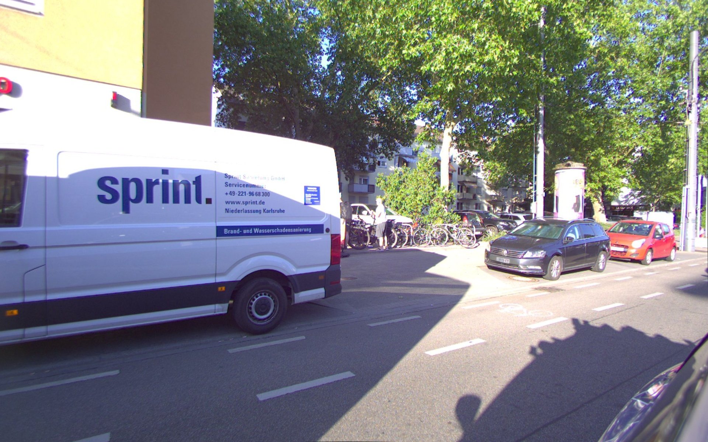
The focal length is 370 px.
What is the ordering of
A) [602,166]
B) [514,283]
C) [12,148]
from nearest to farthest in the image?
[12,148] → [514,283] → [602,166]

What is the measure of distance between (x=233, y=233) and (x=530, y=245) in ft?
24.4

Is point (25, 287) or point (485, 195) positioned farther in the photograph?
point (485, 195)

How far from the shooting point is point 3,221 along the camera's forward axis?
3.38 metres

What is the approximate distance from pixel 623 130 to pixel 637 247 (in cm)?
1491

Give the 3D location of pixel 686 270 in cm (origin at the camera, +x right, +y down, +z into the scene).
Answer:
(1015, 154, 1101)

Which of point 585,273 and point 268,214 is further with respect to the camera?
point 585,273

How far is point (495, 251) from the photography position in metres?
9.49

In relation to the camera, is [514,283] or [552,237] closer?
[514,283]

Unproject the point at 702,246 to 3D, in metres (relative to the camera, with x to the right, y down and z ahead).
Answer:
(18.09, 1.46, 18.73)

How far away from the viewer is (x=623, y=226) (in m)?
14.1

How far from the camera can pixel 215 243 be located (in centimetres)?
439

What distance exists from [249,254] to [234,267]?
0.23 m

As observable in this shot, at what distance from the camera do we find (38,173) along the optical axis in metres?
3.54

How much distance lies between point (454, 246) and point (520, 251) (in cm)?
465

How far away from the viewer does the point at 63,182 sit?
12.0 ft

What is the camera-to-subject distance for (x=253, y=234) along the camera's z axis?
4.63 meters

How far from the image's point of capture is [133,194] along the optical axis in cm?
396

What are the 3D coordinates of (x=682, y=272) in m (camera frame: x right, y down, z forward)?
(9.65, 1.54, 10.61)

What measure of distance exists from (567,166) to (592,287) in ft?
47.3

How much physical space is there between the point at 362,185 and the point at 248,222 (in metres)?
43.3

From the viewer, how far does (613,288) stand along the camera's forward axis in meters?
7.95

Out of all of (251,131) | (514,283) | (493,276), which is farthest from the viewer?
(493,276)
